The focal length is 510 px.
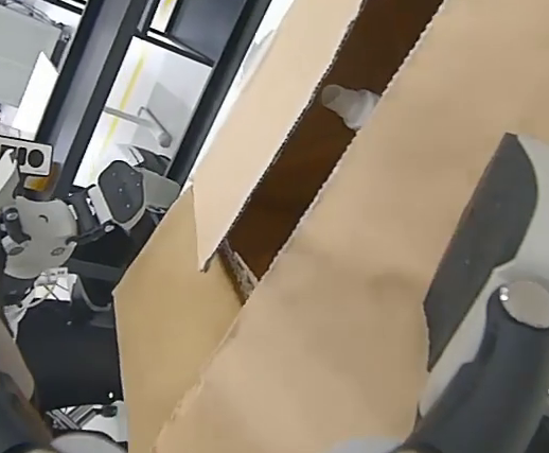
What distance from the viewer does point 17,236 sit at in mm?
401

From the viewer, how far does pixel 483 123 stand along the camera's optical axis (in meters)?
0.133

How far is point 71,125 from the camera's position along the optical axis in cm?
83.7

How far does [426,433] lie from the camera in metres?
0.073

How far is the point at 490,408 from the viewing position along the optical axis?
7.3 cm

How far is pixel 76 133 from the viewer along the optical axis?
0.800 meters

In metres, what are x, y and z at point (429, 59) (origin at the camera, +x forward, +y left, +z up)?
(0.139, -0.043, 0.045)

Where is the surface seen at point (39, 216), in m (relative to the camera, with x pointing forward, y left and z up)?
(0.416, 0.192, 0.004)

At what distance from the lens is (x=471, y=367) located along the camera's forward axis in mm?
77

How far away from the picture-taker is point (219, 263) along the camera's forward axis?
33.7 centimetres

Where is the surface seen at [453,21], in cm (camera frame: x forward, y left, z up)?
(13.6, -5.0, 5.5)

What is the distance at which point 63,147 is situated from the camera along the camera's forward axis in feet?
2.782
